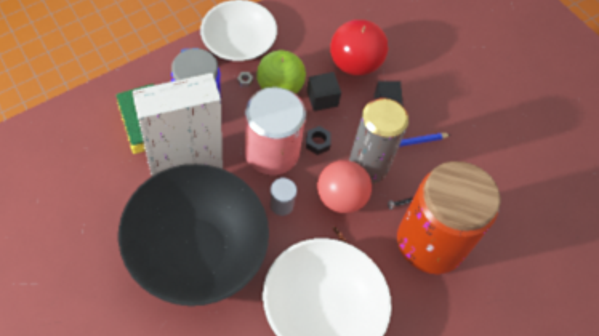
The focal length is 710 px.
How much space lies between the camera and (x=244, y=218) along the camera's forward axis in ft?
2.984

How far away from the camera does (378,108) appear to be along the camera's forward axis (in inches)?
34.26

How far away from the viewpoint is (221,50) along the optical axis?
1047 mm

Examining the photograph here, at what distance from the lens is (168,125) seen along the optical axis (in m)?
0.822

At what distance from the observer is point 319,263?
0.903 metres

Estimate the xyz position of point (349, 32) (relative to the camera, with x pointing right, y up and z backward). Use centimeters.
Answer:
(6.9, 18.9, -99.8)

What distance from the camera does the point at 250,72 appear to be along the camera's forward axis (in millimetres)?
1040

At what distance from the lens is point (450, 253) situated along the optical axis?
85.5cm

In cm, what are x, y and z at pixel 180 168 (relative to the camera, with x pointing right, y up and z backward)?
(-15.2, -0.1, -89.8)

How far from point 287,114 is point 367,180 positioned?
0.130m

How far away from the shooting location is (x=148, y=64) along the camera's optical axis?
1033 mm

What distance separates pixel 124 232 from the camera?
0.859 metres

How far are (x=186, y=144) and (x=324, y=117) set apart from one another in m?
0.227

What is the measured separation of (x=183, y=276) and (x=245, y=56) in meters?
0.342

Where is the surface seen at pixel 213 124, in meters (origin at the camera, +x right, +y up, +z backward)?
(-0.103, 0.053, -0.851)
